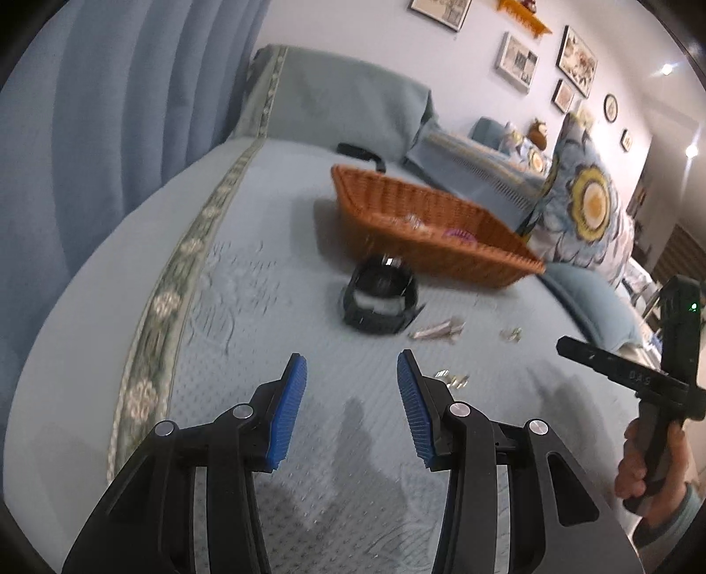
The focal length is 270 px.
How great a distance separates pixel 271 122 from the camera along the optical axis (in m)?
0.895

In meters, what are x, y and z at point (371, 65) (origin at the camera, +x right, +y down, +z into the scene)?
(0.082, -0.983, 0.873)

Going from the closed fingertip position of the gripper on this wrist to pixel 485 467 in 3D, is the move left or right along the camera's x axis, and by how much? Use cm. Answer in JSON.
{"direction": "right", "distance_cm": 3.4}

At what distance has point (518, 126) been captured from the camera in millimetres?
1245

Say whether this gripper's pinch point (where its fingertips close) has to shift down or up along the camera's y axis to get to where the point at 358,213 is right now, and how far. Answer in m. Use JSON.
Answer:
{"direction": "up", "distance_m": 0.104}

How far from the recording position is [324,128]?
96.3 centimetres

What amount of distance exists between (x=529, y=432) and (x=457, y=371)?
148mm

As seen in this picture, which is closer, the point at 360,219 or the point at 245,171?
the point at 360,219

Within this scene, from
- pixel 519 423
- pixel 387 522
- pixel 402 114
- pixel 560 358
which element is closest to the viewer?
pixel 387 522

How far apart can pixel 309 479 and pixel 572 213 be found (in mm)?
643

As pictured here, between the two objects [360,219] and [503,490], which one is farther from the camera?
[360,219]

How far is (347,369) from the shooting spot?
179 mm

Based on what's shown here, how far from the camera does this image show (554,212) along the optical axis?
44.9 cm

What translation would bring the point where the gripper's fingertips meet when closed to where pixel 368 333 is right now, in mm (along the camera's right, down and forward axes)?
(12, -3, 81)

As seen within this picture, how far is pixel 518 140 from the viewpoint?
1.051m

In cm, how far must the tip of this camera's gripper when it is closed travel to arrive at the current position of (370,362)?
6.2

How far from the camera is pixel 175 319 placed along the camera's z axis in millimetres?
168

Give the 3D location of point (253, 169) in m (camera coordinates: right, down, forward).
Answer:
(-0.202, -0.249, 0.485)

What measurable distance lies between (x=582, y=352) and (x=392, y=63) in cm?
141.2

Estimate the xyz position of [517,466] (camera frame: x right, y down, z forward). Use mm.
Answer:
(48, 51, 56)

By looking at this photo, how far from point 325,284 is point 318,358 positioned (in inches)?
3.27

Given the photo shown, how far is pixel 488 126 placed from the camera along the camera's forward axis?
1163mm

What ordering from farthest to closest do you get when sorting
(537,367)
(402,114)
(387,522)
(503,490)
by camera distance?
1. (402,114)
2. (537,367)
3. (503,490)
4. (387,522)

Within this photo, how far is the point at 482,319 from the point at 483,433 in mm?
231

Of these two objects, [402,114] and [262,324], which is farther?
[402,114]

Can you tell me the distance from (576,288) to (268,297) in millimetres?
576

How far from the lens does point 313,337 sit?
0.194m
